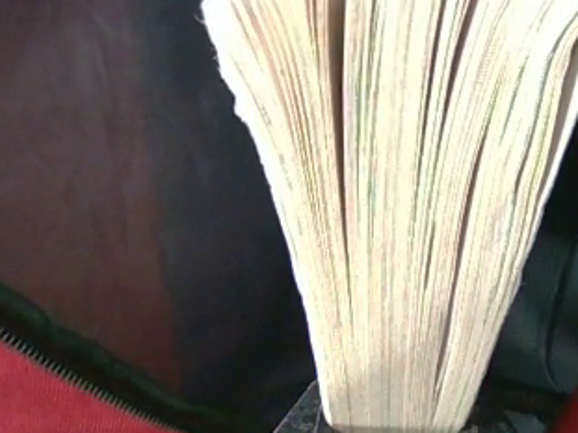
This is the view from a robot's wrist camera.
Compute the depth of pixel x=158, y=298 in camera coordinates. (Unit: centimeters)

roughly 25.0 cm

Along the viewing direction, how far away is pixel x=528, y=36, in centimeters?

roughly 10.1 cm

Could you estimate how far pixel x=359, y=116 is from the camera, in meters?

roughly 0.103 m

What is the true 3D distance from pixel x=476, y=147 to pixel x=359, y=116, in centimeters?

roughly 1.6 cm

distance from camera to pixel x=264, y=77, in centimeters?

roughly 10.1 cm

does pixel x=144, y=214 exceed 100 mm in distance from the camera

yes

